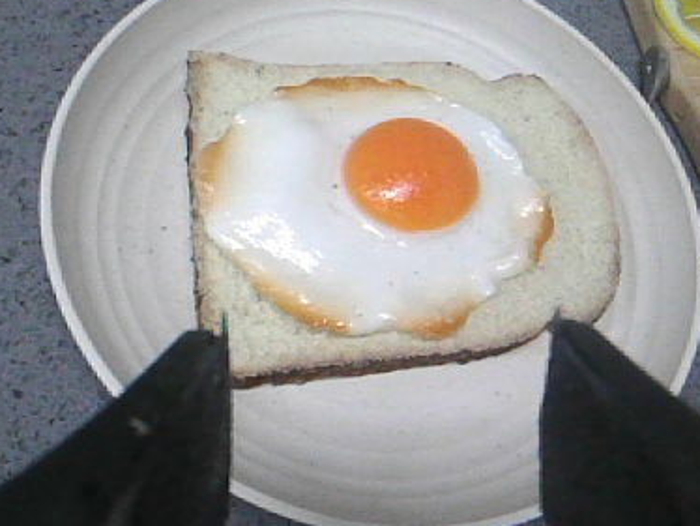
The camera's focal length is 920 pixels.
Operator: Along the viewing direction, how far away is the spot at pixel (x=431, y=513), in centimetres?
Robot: Roughly 24.2 cm from the viewpoint.
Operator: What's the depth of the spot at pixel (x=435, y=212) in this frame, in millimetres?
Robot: Approximately 272 mm.
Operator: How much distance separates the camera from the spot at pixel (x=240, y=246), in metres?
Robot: Roughly 0.257 m.
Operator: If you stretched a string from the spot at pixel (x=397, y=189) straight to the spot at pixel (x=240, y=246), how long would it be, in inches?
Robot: That's roughly 2.0 in.
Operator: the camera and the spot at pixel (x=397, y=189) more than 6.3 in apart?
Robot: yes
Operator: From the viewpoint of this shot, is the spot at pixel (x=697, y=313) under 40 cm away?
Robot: yes
